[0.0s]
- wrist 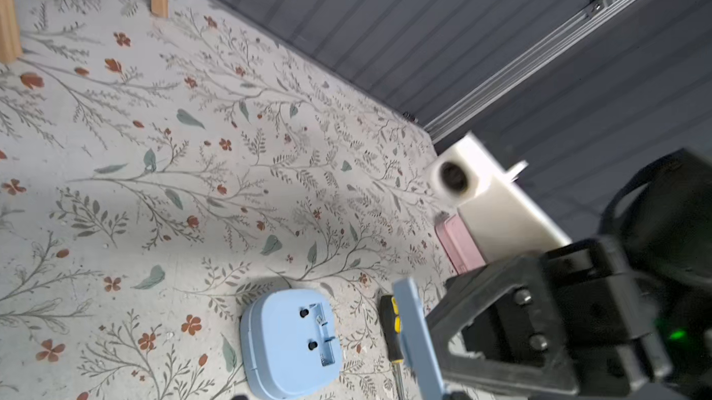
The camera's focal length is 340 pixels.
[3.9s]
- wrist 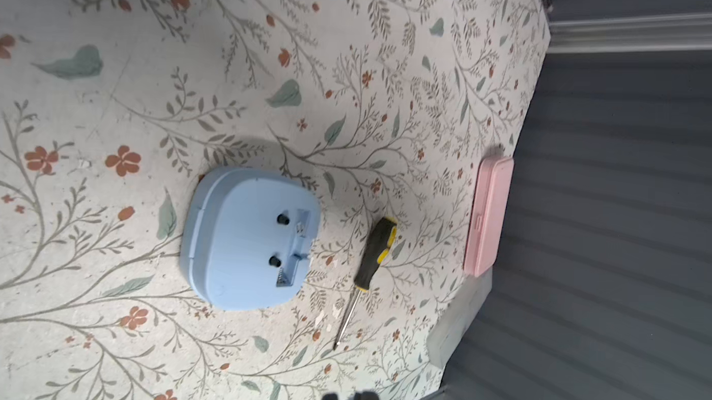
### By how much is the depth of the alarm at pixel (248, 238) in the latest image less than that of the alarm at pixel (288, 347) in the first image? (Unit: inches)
3.2 inches.

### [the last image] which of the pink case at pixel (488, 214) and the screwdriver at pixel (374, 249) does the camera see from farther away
The pink case.

